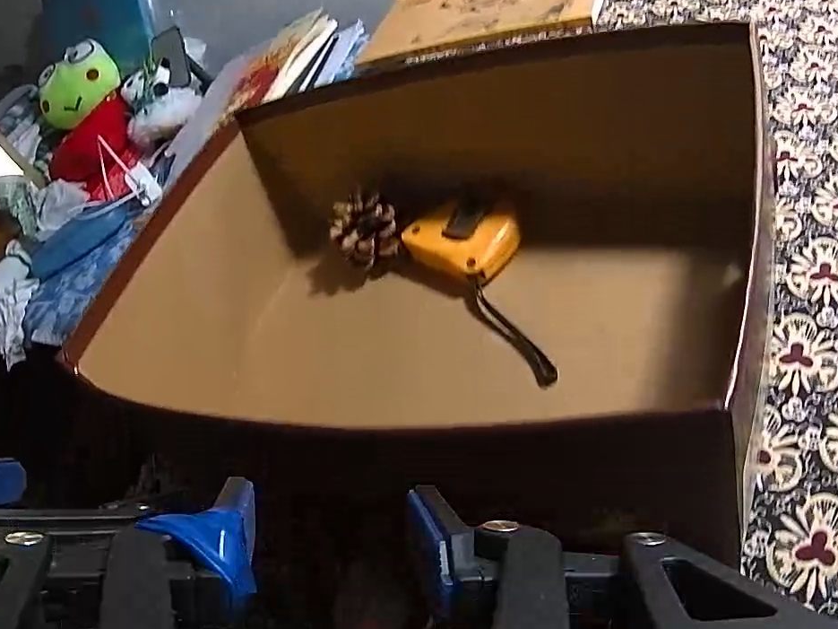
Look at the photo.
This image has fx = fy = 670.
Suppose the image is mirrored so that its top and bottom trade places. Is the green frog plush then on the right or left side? Left
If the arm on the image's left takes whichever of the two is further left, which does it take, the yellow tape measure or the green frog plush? The green frog plush
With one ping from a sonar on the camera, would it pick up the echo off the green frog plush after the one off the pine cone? Yes
